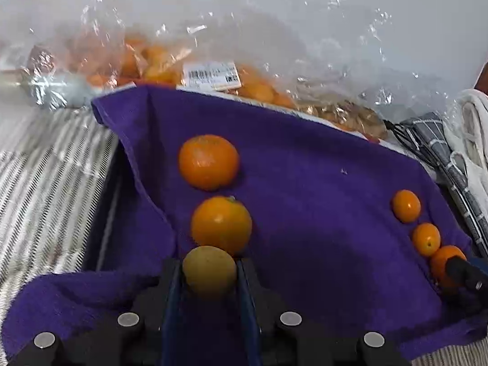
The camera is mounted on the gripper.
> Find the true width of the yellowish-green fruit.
2.2 cm
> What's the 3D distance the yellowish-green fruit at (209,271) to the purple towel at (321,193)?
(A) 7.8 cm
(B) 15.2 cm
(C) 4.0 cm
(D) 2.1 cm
B
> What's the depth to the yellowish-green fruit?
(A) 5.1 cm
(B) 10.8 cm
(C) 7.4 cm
B
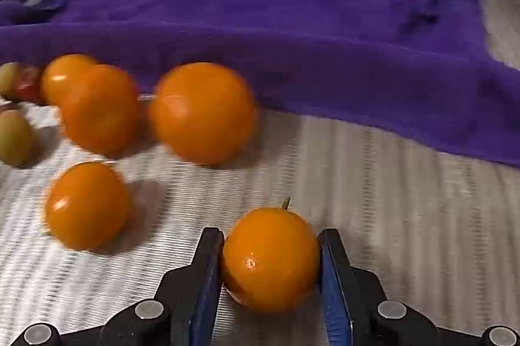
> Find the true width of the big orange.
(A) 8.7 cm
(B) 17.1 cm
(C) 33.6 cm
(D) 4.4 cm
D
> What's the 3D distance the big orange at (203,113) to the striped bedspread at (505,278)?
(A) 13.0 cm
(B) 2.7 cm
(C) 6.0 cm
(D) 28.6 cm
A
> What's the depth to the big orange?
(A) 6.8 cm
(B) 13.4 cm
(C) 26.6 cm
B
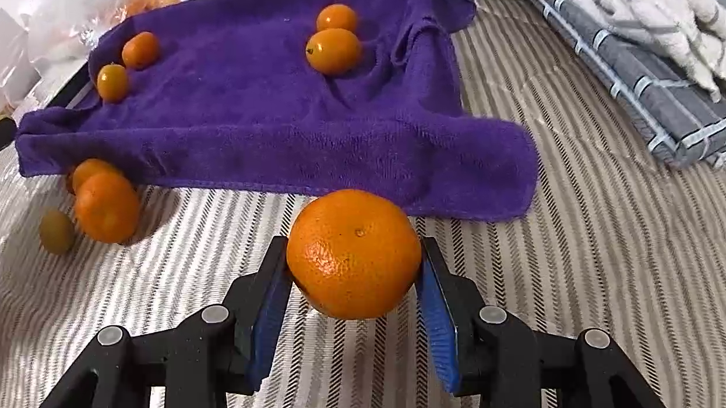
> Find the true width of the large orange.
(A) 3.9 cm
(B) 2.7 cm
A
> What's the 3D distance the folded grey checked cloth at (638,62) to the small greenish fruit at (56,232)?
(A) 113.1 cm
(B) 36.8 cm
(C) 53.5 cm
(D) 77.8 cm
B
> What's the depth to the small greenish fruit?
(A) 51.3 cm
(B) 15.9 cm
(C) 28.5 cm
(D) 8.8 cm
B
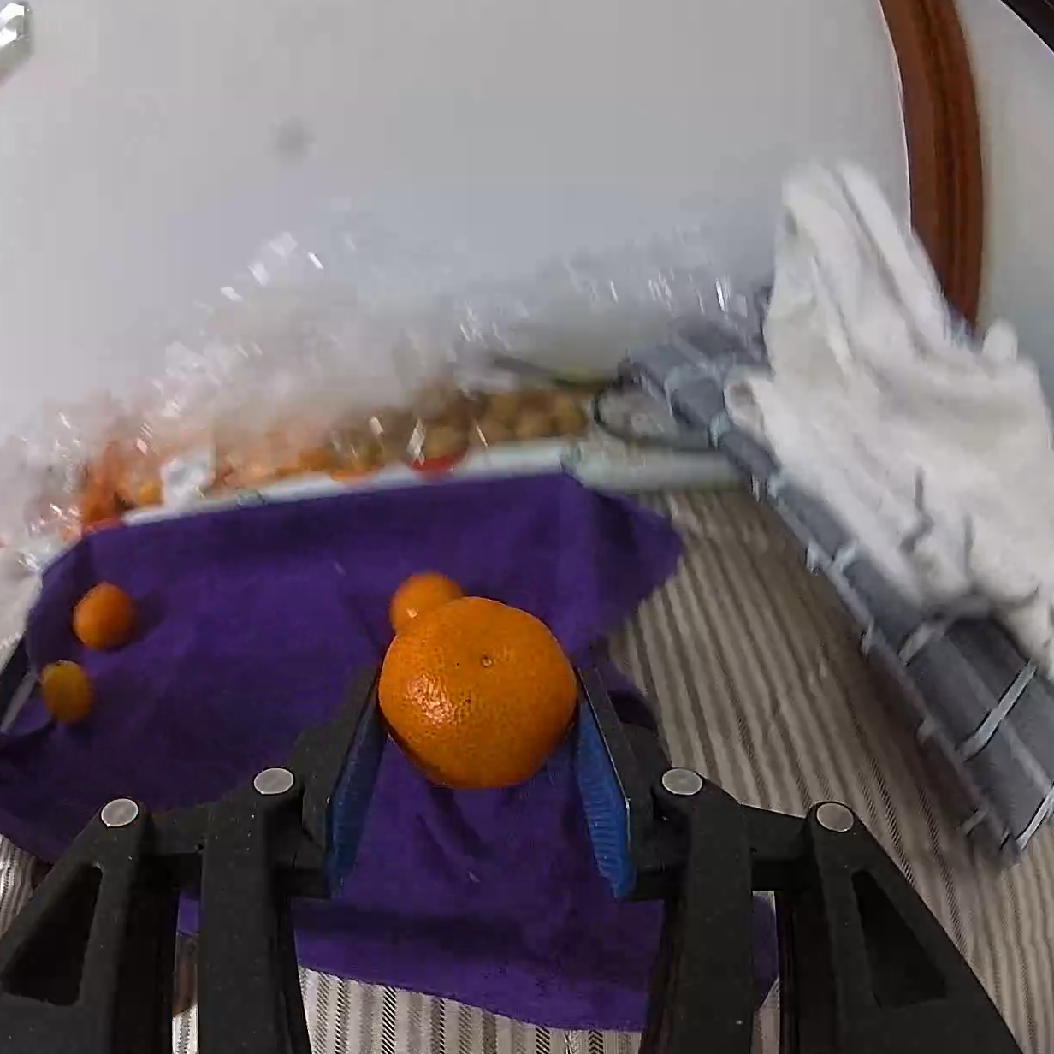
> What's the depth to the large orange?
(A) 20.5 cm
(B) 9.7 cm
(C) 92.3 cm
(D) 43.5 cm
B
